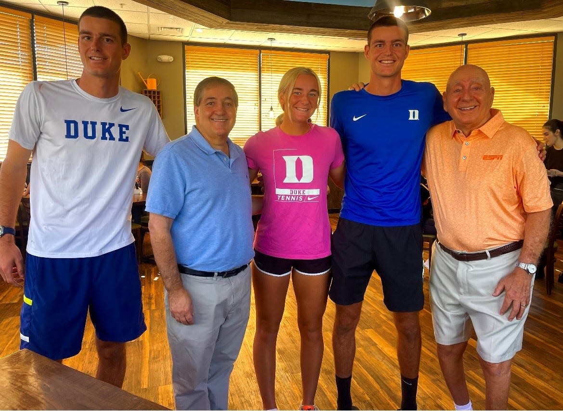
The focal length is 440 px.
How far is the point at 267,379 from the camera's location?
86.7 inches

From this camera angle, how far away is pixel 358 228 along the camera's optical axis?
216 cm

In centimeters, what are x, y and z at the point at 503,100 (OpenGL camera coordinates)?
(401, 191, -804)

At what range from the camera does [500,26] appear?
23.1ft

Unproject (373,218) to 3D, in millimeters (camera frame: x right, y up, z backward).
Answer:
(441, -65, -2137)

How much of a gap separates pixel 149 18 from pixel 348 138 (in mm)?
5443

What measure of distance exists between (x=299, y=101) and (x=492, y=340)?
4.40 ft

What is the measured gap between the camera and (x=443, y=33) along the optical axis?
24.9 ft

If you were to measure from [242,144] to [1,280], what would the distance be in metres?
5.28

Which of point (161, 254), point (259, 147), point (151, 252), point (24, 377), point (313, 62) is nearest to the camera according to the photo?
point (24, 377)

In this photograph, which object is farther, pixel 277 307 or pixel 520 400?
pixel 520 400

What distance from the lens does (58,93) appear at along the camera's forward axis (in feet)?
5.99

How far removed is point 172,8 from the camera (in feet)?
16.5

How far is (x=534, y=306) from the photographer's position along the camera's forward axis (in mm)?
3969

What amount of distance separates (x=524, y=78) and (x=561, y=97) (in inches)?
26.8

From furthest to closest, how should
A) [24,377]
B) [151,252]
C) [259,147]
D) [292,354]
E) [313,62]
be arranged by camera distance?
[313,62]
[151,252]
[292,354]
[259,147]
[24,377]

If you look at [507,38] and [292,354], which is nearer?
[292,354]

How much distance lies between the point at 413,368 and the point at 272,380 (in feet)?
2.41

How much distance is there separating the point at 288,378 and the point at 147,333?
1.29m

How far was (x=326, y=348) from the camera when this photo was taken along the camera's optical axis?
318 centimetres

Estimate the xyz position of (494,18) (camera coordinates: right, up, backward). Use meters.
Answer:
(2.89, 2.54, -6.01)

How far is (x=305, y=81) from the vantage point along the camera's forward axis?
6.64 ft

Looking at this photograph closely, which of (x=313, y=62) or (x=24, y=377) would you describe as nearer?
(x=24, y=377)
